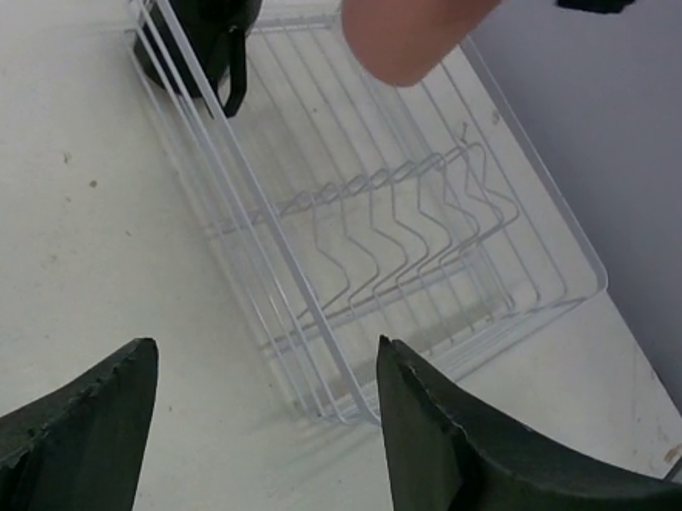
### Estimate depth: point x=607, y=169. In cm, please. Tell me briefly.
About 76.4 cm.

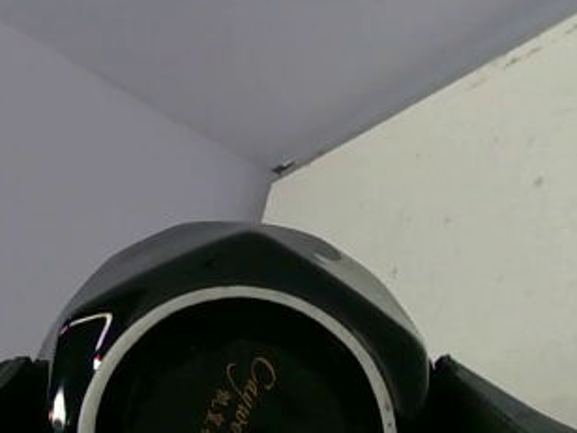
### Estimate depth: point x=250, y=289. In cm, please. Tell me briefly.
About 10.8 cm.

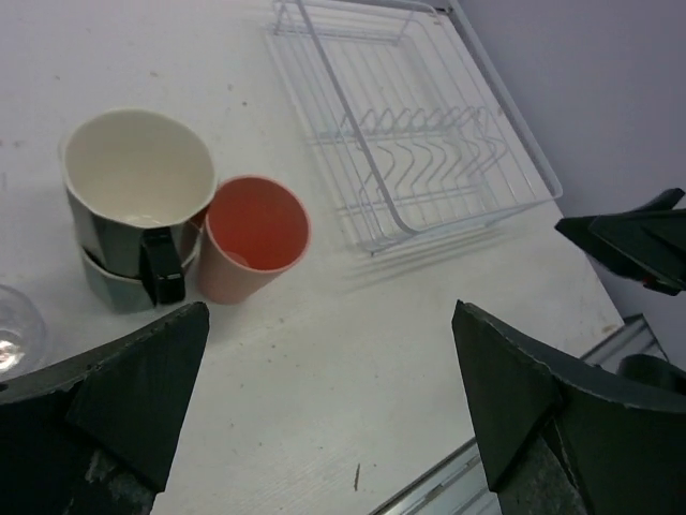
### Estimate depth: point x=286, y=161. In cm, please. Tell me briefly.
About 52.9 cm.

